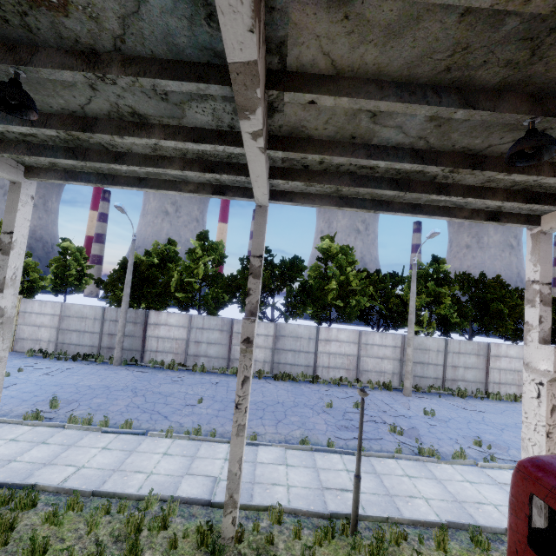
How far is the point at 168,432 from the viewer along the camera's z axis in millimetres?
10109

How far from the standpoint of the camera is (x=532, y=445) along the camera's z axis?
6.50 m

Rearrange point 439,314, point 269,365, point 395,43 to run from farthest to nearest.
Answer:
point 439,314 → point 269,365 → point 395,43

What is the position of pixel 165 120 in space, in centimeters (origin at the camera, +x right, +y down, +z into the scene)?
(-190, -267, 470)

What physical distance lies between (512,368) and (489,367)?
1.68 m

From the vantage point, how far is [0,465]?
25.7ft

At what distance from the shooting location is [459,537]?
680 centimetres

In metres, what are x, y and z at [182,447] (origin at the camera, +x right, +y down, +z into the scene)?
(-3.29, 5.82, 9.53)

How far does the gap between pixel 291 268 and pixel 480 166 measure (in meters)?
17.8

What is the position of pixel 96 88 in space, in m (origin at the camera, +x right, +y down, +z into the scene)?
(-2.70, -2.82, 4.14)

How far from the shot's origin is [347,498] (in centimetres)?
781

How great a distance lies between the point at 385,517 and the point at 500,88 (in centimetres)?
917

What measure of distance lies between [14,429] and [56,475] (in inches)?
150

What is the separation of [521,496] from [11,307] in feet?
33.6

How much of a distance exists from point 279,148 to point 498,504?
1146 cm

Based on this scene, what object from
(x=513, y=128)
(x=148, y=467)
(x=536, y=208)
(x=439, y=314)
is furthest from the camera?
(x=439, y=314)

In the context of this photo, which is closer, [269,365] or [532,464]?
[532,464]

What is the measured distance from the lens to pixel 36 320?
19578mm

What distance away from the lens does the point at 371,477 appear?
29.1 ft

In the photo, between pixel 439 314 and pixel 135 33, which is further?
pixel 439 314

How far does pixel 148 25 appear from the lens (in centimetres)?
315

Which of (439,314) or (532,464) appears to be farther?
(439,314)

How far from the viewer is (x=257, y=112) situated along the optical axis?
3.41 m
